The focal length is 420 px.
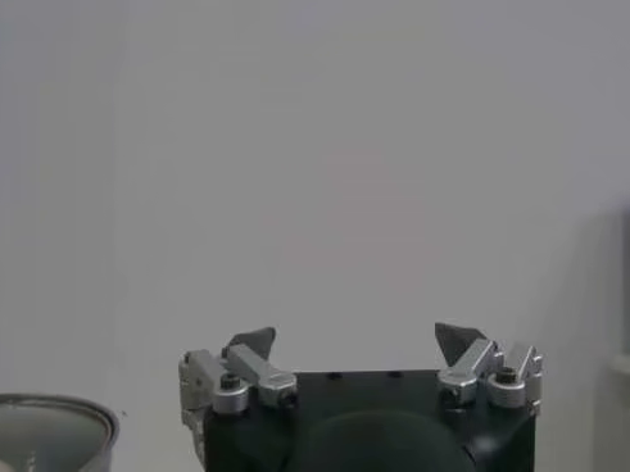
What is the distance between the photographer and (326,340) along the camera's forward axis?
2.003 feet

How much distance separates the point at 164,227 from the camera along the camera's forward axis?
24.75 inches

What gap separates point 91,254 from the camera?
62.9 cm

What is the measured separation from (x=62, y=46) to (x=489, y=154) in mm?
656

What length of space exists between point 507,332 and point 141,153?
23.65 inches

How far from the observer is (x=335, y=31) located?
637mm

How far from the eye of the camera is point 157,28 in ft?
2.13

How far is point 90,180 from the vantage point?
0.64m

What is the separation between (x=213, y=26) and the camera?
25.37 inches

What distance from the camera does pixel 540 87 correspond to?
2.051 ft

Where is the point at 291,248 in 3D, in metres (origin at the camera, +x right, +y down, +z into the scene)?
(-0.032, 0.018, 0.621)

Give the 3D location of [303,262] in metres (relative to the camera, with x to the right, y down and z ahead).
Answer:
(-0.016, 0.038, 0.619)

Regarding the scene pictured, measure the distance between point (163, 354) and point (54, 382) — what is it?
158 mm

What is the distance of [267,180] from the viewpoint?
628mm

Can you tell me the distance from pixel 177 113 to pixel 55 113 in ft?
0.58

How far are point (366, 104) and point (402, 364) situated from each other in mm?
387

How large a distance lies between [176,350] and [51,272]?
21.1 cm

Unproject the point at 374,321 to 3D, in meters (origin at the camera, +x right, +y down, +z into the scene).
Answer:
(0.087, 0.124, 0.611)
